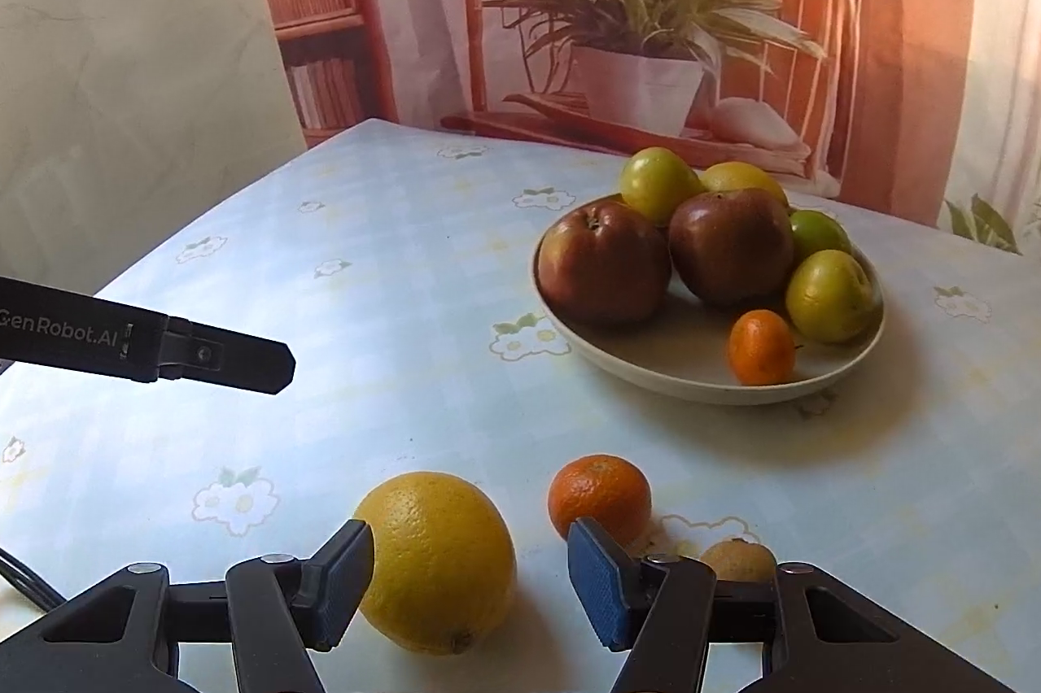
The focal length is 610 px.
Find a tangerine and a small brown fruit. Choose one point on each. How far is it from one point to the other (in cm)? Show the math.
Tangerine: at (600, 499), depth ≈ 20.4 cm
Small brown fruit: at (738, 560), depth ≈ 18.0 cm
Difference across the image ≈ 4.7 cm
Depth difference = 20.4 − 18.0 = 2.4 cm
Straight-line distance = √(difference across the image² + depth difference²) = √(4.7² + 2.4²) = 5.3 cm
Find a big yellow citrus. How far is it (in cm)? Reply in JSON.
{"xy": [437, 573], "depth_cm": 16.8}
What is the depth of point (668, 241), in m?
0.297
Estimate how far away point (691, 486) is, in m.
0.235
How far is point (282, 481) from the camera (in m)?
0.270
